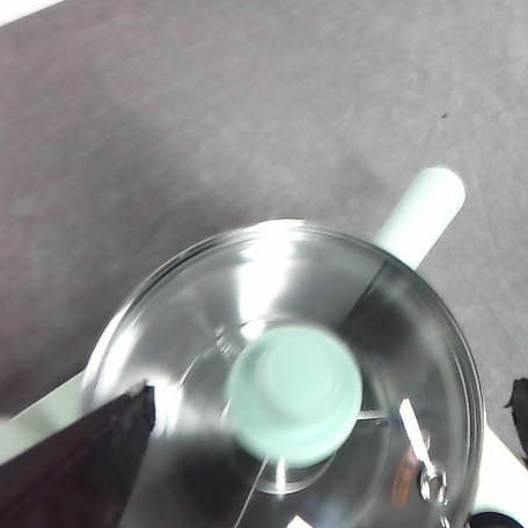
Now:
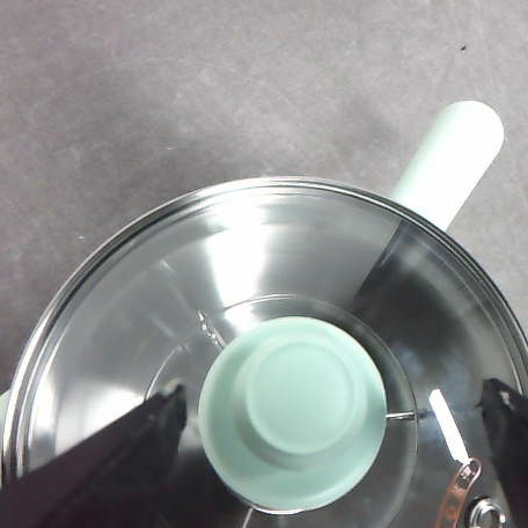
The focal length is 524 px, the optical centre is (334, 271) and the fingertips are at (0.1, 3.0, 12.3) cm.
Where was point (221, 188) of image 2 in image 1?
[241, 230]
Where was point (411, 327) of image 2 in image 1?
[389, 345]
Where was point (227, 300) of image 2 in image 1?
[243, 318]
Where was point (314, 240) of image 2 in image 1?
[314, 273]
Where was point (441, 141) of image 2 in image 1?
[415, 199]
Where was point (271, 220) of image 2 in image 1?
[280, 257]
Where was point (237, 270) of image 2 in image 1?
[254, 294]
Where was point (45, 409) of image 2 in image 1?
[106, 392]
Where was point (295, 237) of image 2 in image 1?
[299, 271]
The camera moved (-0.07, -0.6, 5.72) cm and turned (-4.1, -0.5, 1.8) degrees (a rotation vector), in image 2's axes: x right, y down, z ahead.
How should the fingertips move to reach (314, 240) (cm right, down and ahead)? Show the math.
In image 1: (314, 273)
Lens distortion: small
Corrected for the turn = (314, 273) rotated by (4.1, 0.5, -1.8) degrees = (318, 236)
Shift in x = 318 − 314 = 4 px, too small to triangulate
Estimated depth ≈ 17.9 cm
Right of the camera = (x − centre x) × depth ÷ focal length = (314 − 334) × 17.9 ÷ 524 = -0.7 cm
Down from the camera = (y − centre y) × depth ÷ focal length = (240 − 271) × 17.9 ÷ 524 = -1.1 cm
From the fingertips = (right, down, depth) − fingertips = (-0.7, -1.1, 17.9) − (0.1, 3.0, 12.3) = (-0.8, -4.1, 5.6) cm
Between the fingers? no
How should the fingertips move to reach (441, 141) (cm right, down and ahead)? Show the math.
In image 1: (415, 199)
Lens distortion: small
Corrected for the turn = (415, 199) rotated by (4.1, 0.5, -1.8) degrees = (418, 158)
Shift in x = 418 − 441 = -23 px
Pixels from centre = 418 − 334 = 84 px
Depth = (focal length × move right − pixels from centre × move ahead) ÷ shift = (524 × (-0.07) − 84 × 5.72) ÷ (-23) = (-36.68 − 480.48) ÷ (-23) = -517.16 ÷ (-23) = 22.5 cm
Right of the camera = (x − centre x) × depth ÷ focal length = (441 − 334) × 22.5 ÷ 524 = 4.6 cm
Down from the camera = (y − centre y) × depth ÷ focal length = (141 − 271) × 22.5 ÷ 524 = -5.6 cm
From the fingertips = (right, down, depth) − fingertips = (4.6, -5.6, 22.5) − (0.1, 3.0, 12.3) = (4.5, -8.6, 10.2) cm
Between the fingers? no
